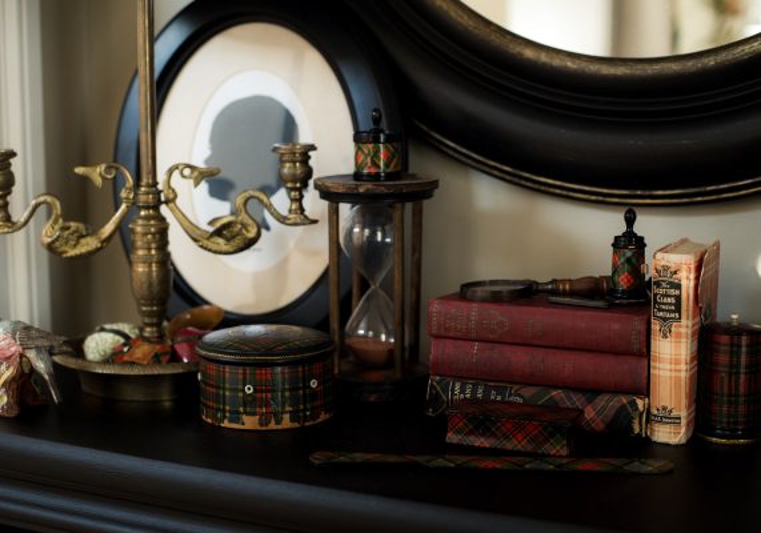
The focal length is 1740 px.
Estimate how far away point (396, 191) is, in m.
1.314
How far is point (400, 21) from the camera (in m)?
1.445
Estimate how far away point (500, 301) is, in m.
1.288
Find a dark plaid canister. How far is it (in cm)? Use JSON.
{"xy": [265, 376], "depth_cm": 127.1}
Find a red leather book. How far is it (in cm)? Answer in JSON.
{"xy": [543, 324], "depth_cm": 126.1}
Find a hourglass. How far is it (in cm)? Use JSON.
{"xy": [373, 260], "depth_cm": 136.2}
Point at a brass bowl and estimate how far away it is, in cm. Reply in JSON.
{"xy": [133, 379], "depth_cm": 136.5}
